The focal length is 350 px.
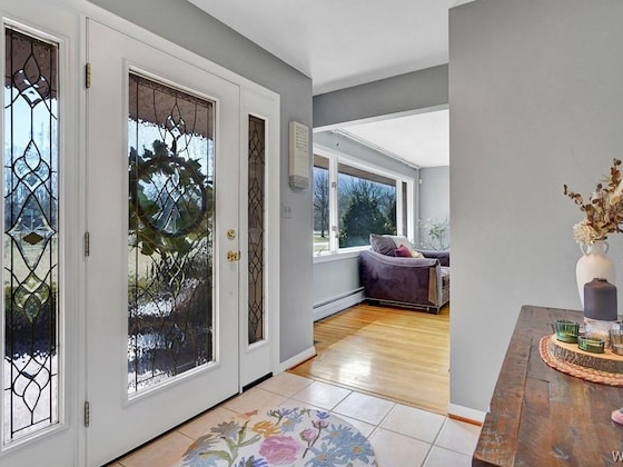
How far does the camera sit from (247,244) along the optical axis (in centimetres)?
243

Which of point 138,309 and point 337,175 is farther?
point 337,175

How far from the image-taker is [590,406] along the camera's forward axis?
0.70 meters

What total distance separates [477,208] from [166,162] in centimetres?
177

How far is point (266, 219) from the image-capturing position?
102 inches

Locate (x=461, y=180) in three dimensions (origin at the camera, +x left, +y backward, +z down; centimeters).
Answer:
(-88, -203, -31)

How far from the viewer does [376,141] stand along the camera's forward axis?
5.24m

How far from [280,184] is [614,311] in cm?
213

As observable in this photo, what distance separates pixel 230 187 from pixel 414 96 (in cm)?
178

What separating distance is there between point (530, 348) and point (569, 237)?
40.3 inches

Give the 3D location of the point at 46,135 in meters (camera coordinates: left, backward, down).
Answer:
(1.10, -1.49, -0.41)

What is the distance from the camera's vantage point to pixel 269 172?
262 cm

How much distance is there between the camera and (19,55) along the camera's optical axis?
1423 millimetres

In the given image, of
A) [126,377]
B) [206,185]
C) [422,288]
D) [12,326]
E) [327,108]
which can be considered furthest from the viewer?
[422,288]

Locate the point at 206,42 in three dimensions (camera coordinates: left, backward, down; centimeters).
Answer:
(63, -213, -116)

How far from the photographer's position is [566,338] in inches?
39.0

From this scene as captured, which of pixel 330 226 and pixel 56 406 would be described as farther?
pixel 330 226

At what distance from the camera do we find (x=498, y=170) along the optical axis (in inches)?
75.2

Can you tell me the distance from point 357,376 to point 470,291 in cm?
112

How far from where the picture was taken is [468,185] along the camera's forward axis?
2.00 metres

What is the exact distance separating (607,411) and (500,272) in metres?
1.33

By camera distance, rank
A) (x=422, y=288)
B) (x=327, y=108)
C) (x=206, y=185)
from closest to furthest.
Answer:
(x=206, y=185) → (x=327, y=108) → (x=422, y=288)
